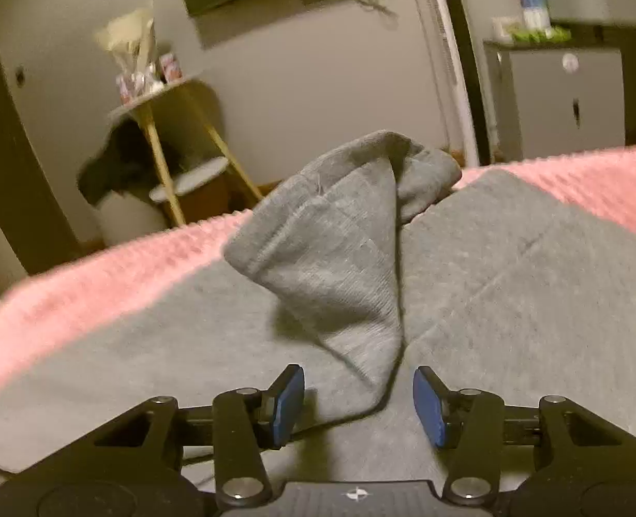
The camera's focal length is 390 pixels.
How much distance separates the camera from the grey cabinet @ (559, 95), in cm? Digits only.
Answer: 95.9
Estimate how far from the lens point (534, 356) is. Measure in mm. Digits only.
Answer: 128
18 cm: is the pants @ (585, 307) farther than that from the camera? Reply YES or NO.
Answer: NO
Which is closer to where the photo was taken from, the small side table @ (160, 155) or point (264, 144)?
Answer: small side table @ (160, 155)
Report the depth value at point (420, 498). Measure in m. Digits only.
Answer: 0.050
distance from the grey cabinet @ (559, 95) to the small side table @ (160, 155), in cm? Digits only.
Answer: 151.8
